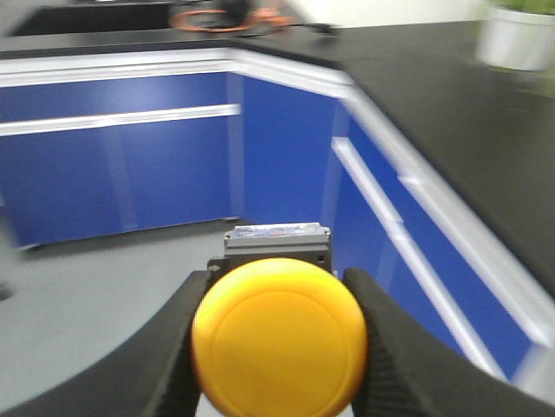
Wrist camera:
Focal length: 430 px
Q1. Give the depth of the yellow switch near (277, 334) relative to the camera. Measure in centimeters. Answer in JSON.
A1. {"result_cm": 8.9}

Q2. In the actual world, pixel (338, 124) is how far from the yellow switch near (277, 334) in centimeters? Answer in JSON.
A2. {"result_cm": 113.8}

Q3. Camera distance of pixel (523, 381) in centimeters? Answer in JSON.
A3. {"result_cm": 55.0}

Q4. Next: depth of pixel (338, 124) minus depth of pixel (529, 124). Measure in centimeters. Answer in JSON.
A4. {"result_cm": 43.5}

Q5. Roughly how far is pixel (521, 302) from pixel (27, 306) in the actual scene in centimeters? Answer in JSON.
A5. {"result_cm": 154.4}

